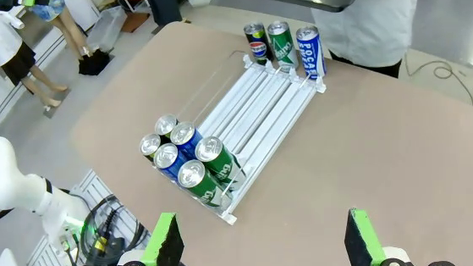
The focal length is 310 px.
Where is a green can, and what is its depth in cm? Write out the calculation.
Pixel: (211, 152)
Edges: (211, 171), (231, 153)
Size in the image = √((231 - 211)² + (171 - 153)²) = 27 px
Physical size ≈ 4.8 cm
Depth = focal length × physical size / size in the image = 310 × 4.8 / 27 = 55.1 cm
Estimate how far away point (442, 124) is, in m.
0.578
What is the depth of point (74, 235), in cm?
77.4
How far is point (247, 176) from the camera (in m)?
0.627
